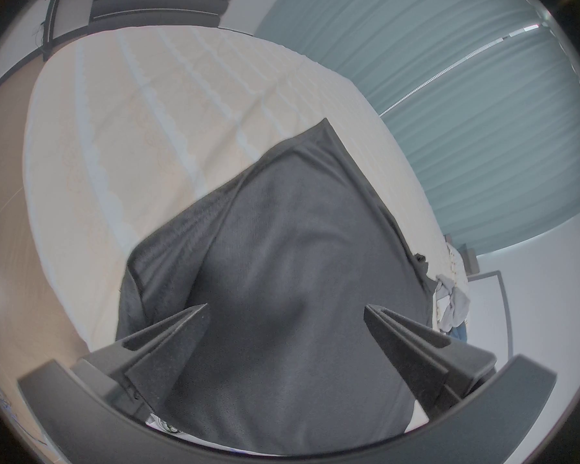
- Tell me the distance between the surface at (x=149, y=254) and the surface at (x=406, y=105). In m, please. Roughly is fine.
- 1.67 m.
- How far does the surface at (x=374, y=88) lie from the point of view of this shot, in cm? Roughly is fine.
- 100 cm.
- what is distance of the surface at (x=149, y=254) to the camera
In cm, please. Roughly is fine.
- 9 cm.
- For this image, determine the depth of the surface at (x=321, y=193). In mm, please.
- 213 mm.
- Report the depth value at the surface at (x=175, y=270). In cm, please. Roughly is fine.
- 10 cm.
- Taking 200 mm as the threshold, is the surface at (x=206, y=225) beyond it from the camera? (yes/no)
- No.
